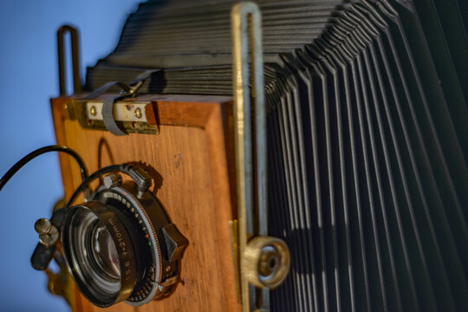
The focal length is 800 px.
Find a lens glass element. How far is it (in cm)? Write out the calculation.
Position in the image: (94, 254)
Opposite edges: (79, 209), (109, 296)
Apparent span = sqrt((109 - 79)^2 + (296 - 209)^2) = 92 px
Actual span ≈ 5.3 cm
Depth = focal length * actual span / apparent span = 800 * 5.3 / 92 = 46.1 cm
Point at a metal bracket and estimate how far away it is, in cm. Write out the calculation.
Position in the image: (120, 113)
Opposite edges: (67, 110), (157, 120)
Apparent span = sqrt((157 - 67)^2 + (120 - 110)^2) = 91 px
Actual span ≈ 4.8 cm
Depth = focal length * actual span / apparent span = 800 * 4.8 / 91 = 42.2 cm
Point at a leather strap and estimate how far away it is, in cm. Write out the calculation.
Position in the image: (115, 98)
Opposite edges: (102, 120), (146, 70)
Apparent span = sqrt((146 - 102)^2 + (120 - 70)^2) = 67 px
Actual span ≈ 3.6 cm
Depth = focal length * actual span / apparent span = 800 * 3.6 / 67 = 43.0 cm
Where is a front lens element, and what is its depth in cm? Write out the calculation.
Position in the image: (99, 253)
Opposite edges: (83, 204), (114, 302)
Apparent span = sqrt((114 - 83)^2 + (302 - 204)^2) = 103 px
Actual span ≈ 5.9 cm
Depth = focal length * actual span / apparent span = 800 * 5.9 / 103 = 45.8 cm
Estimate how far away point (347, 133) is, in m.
0.393
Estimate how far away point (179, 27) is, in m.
0.483
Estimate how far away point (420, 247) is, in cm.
40.6
